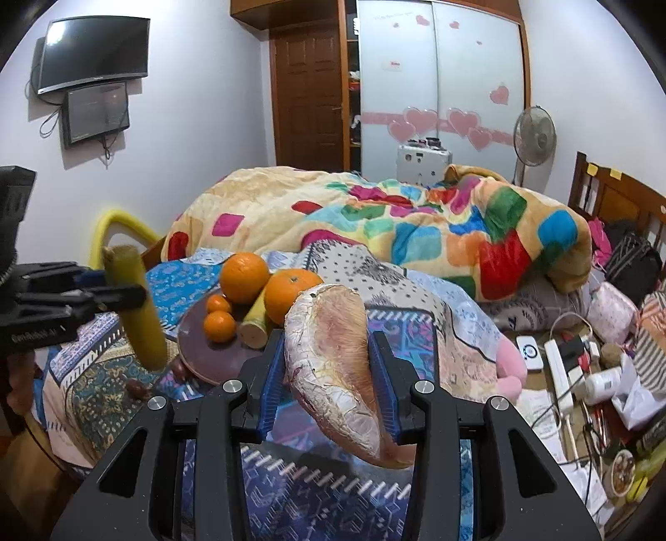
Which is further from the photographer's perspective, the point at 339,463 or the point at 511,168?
the point at 511,168

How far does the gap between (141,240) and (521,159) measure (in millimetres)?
2419

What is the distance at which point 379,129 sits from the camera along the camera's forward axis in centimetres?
177.9

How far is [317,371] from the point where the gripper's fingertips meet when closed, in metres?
0.038

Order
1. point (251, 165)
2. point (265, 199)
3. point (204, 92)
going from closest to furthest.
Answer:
point (265, 199) → point (204, 92) → point (251, 165)

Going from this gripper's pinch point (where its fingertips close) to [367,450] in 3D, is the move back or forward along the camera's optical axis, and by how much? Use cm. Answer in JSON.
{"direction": "back", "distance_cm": 5.5}

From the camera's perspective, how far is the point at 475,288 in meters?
0.487

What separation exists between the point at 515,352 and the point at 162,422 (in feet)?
1.823

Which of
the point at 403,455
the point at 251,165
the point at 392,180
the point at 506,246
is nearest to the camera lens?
the point at 403,455

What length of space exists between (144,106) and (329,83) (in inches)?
72.24

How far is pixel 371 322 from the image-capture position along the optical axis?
0.299 m

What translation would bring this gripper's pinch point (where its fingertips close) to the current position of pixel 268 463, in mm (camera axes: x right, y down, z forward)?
(-46, 110, 29)

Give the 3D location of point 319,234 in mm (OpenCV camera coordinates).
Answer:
(-13, -88, 541)

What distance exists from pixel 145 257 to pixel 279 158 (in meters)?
2.373

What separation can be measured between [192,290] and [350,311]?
334 millimetres

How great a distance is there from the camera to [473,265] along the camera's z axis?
495 millimetres

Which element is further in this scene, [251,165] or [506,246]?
[251,165]

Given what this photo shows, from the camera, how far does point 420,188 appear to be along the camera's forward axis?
1.048 metres

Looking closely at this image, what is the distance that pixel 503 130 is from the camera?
143.8 cm

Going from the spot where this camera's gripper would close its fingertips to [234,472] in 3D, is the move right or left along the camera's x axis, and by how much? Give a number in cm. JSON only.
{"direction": "left", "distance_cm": 2.2}

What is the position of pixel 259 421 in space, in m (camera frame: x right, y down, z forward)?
(-0.019, 0.042, 0.065)

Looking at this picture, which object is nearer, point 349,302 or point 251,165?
point 349,302

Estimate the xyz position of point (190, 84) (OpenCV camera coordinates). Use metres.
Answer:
(-0.976, -1.391, 1.284)

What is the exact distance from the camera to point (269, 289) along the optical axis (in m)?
0.247

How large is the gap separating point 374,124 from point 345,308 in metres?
2.086

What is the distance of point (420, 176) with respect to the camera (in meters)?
1.551

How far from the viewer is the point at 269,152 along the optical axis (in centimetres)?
266.1
